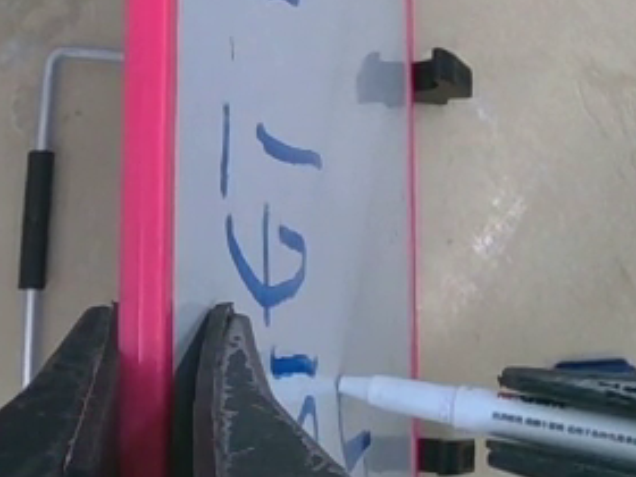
How far away does the hex key at <35, 221> sit from the point where this was shot, in cm?
36.1 centimeters
Find how much deeper the spot at <505, 273> is than the spot at <198, 164> in this image. I need it in cm.
28.8 centimeters
Which is further into the scene, the spot at <7, 300> or the spot at <116, 396>?
The spot at <7, 300>
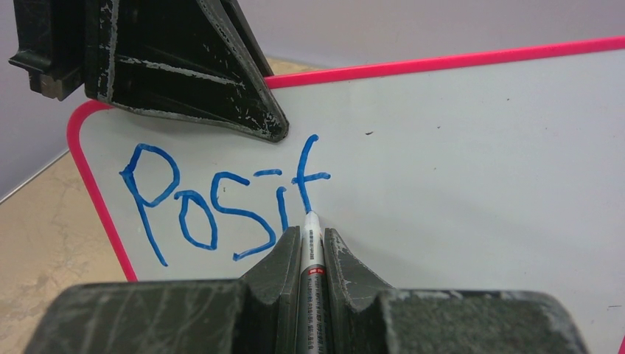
How far away does the spot at <435, 99> sit from the point where this was shot, in cm?
16.5 centimeters
Find how much deeper the spot at <589, 34> is than the spot at <161, 144> in this image. I need it in cm.
25.2 centimeters
Which is further into the scene, the spot at <466, 104> or the spot at <407, 254>?
The spot at <407, 254>
